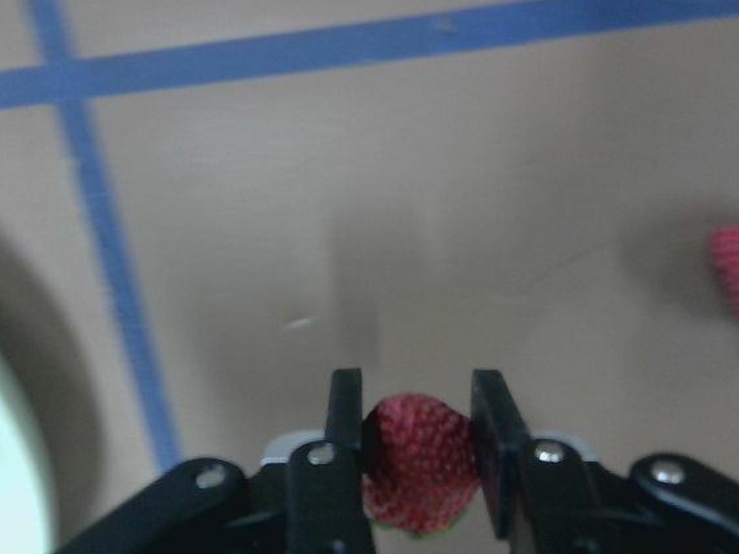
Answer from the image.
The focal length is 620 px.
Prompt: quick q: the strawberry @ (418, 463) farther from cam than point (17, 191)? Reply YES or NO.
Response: NO

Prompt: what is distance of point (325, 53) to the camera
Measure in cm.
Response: 15.5 cm

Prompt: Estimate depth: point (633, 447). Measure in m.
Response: 0.186 m

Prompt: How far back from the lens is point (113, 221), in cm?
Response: 17.3 cm

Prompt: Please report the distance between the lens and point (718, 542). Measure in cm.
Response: 9.3 cm

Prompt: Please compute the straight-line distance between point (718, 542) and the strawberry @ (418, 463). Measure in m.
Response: 0.060 m

